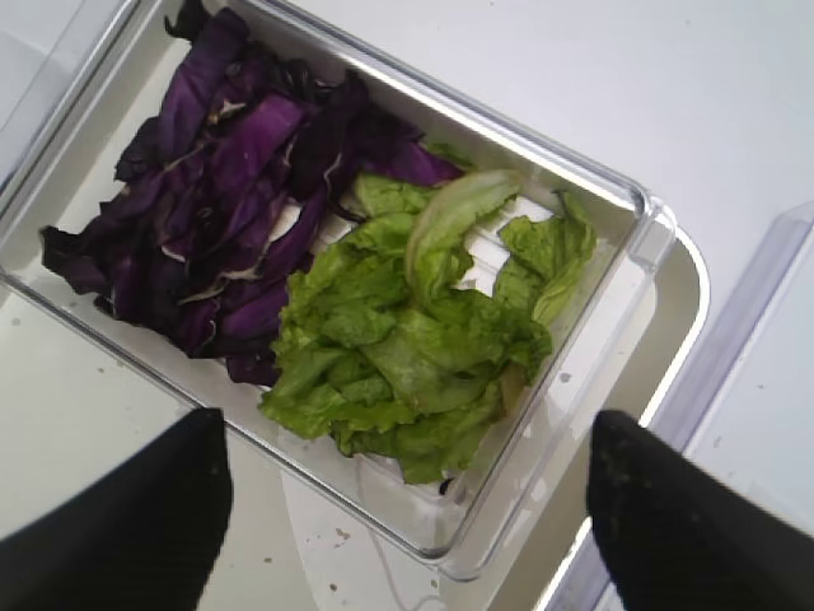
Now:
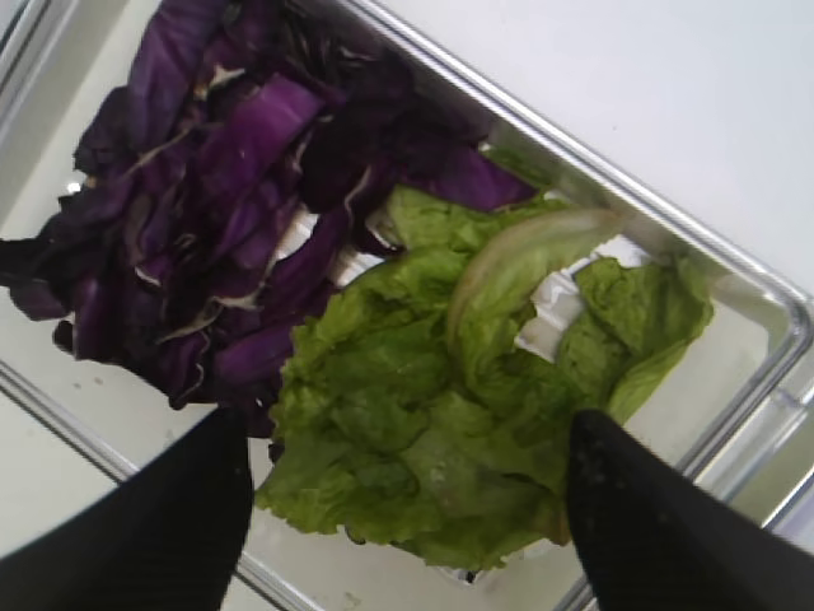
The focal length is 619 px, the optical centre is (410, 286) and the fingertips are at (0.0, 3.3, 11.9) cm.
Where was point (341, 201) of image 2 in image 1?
[321, 176]
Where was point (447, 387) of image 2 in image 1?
[409, 307]
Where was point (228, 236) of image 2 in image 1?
[233, 222]
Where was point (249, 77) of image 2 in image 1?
[249, 108]
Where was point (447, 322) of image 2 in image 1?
[405, 260]
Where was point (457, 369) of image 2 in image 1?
[415, 294]
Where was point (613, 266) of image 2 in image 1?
[525, 222]
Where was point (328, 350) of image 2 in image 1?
[316, 294]
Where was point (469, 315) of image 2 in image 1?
[421, 252]
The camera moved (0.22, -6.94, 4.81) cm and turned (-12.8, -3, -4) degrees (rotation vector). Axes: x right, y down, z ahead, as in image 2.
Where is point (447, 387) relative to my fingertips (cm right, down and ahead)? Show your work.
Same point in image 1: (409, 307)
Lens distortion: small
With the camera's turn undone = (409, 307) rotated by (12.8, 3, 4) degrees = (445, 168)
Parallax in y = 168 - 387 = -219 px
Pixels from centre = 168 - 286 = -118 px
Depth = (focal length · move down - pixels from centre · move ahead) / parallax = (619 · (-6.94) - (-118) · 4.81) / (-219) = (-4295.86 - (-567.58)) / (-219) = -3728.28 / (-219) = 17.0 cm
Right of the camera = (x - centre x) · depth / focal length = (447 - 410) · 17.0 / 619 = 1.0 cm
Down from the camera = (y - centre y) · depth / focal length = (387 - 286) · 17.0 / 619 = 2.8 cm
From the fingertips = (right, down, depth) - fingertips = (1.0, 2.8, 17.0) - (0.0, 3.3, 11.9) = (1.0, -0.5, 5.1) cm
Between the fingers? no
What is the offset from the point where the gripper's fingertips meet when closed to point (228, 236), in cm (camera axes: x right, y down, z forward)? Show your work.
Same point in image 1: (233, 222)
Lens distortion: small
With the camera's turn undone = (233, 222) rotated by (12.8, 3, 4) degrees = (269, 67)
Parallax in y = 67 - 236 = -169 px
Pixels from centre = 67 - 286 = -219 px
Depth = (focal length · move down - pixels from centre · move ahead) / parallax = (619 · (-6.94) - (-219) · 4.81) / (-169) = (-4295.86 - (-1053.39)) / (-169) = -3242.47 / (-169) = 19.2 cm
Right of the camera = (x - centre x) · depth / focal length = (228 - 410) · 19.2 / 619 = -5.6 cm
Down from the camera = (y - centre y) · depth / focal length = (236 - 286) · 19.2 / 619 = -1.6 cm
From the fingertips = (right, down, depth) - fingertips = (-5.6, -1.6, 19.2) - (0.0, 3.3, 11.9) = (-5.6, -4.9, 7.3) cm
Between the fingers? no
